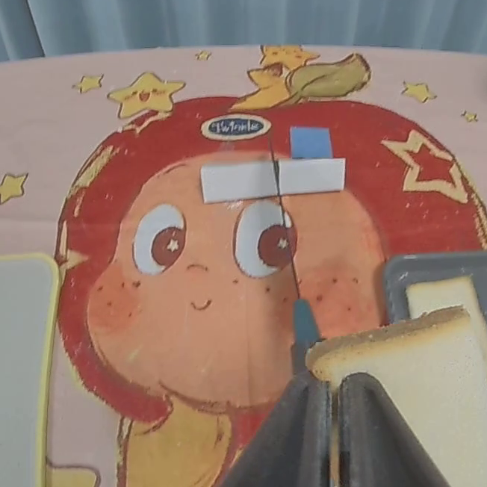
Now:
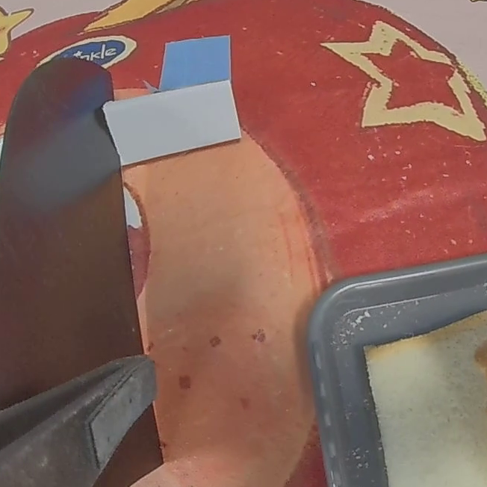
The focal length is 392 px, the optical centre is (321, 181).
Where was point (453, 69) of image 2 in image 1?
[452, 163]
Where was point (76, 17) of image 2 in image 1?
[223, 97]
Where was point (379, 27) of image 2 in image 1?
[413, 134]
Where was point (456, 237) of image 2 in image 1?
[448, 247]
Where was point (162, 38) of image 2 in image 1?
[286, 123]
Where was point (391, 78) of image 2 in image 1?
[419, 165]
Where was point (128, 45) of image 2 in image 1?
[264, 124]
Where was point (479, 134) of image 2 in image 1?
[464, 199]
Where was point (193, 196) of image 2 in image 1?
[318, 214]
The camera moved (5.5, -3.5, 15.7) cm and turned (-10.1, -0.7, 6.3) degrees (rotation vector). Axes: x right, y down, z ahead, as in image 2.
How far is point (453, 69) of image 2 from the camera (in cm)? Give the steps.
In image 1: (452, 163)
Lens distortion: too large to triangulate
Estimated depth: about 20.4 cm
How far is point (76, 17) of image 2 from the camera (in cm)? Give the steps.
In image 1: (223, 97)
Lens distortion: too large to triangulate
Estimated depth: about 23.2 cm
